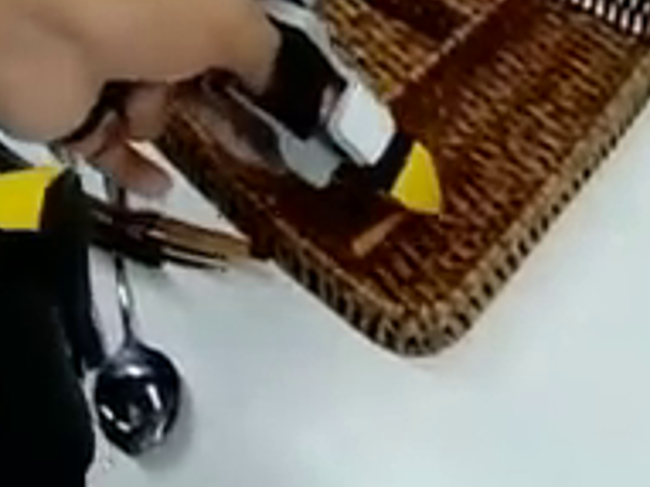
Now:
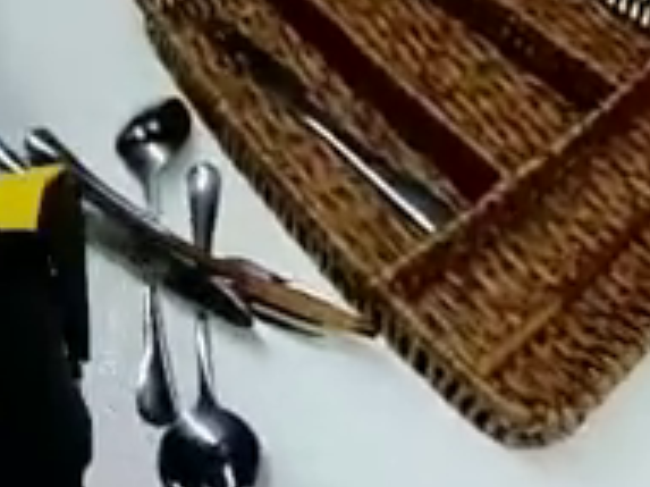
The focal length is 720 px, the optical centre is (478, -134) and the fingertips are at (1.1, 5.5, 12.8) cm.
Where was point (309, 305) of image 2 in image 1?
[209, 239]
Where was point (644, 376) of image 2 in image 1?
[525, 279]
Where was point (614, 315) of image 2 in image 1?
[489, 227]
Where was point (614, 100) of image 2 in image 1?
[467, 30]
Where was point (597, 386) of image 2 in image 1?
[479, 293]
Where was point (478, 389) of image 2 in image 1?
[368, 304]
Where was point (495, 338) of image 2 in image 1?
[381, 257]
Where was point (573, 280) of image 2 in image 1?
[449, 199]
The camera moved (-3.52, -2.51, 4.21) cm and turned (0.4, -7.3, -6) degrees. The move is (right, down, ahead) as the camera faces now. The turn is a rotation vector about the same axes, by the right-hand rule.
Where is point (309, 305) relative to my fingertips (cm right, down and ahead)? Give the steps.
In image 1: (209, 239)
Lens distortion: too large to triangulate
Depth ≈ 27.2 cm
Right of the camera ≈ -7.6 cm
Down from the camera ≈ 19.6 cm
From the fingertips = (right, down, depth) - fingertips = (-7.6, 19.6, 27.2) - (1.1, 5.5, 12.8) = (-8.7, 14.1, 14.4) cm
Would closing now pinch that exact spot? no
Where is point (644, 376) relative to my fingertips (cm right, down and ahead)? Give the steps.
In image 1: (525, 279)
Lens distortion: too large to triangulate
Depth ≈ 26.3 cm
Right of the camera ≈ 7.6 cm
Down from the camera ≈ 23.4 cm
From the fingertips = (right, down, depth) - fingertips = (7.6, 23.4, 26.3) - (1.1, 5.5, 12.8) = (6.5, 17.9, 13.5) cm
Would closing now pinch that exact spot? no
